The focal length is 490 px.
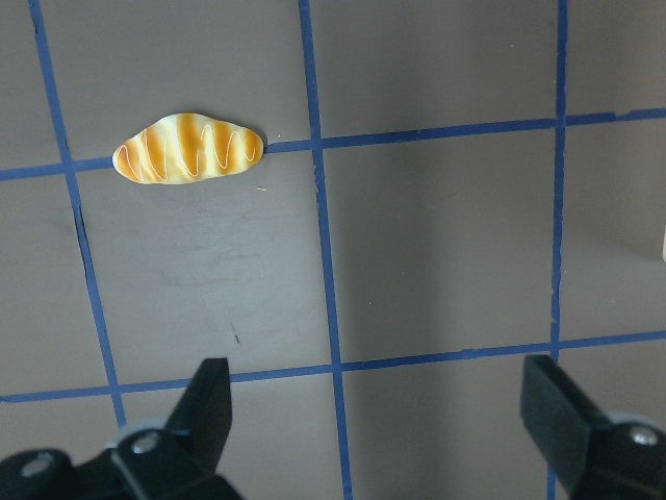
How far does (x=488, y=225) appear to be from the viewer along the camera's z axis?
496mm

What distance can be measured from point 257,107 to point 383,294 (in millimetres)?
224

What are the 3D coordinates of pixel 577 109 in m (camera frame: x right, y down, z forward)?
(0.228, -0.134, 0.471)

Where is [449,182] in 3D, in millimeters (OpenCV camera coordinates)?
(107, -65, 484)

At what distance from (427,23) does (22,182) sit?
0.412 meters

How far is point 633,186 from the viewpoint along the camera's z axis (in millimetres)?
492

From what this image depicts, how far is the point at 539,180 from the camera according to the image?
487 mm

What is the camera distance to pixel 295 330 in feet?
1.689

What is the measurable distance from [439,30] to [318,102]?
0.423 feet

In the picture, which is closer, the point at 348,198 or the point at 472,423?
the point at 348,198

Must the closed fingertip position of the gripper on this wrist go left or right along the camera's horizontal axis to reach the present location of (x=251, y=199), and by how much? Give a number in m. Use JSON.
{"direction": "left", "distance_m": 0.100}

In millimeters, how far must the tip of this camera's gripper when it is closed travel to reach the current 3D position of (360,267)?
343

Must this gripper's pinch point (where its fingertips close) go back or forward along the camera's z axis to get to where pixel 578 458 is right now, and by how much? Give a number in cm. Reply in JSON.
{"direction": "back", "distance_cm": 4.8}

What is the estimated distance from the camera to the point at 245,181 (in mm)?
475

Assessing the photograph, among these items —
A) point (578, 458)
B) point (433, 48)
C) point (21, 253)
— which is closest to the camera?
point (578, 458)

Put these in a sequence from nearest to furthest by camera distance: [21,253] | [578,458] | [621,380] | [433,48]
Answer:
1. [578,458]
2. [433,48]
3. [21,253]
4. [621,380]

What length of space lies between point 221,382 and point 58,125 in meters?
0.427

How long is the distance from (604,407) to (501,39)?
0.418m

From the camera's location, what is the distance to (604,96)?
1.540 feet

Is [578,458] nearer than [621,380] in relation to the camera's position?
Yes

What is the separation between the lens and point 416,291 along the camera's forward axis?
0.510 metres

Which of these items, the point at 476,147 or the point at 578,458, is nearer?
the point at 578,458

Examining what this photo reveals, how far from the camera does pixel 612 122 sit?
1.560ft

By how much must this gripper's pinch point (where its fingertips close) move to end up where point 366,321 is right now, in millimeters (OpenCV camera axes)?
(15, 39, 356)

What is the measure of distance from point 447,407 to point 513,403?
0.244 ft

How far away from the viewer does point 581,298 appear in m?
0.519

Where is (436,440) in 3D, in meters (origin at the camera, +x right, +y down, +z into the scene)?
(0.108, 0.218, 0.554)
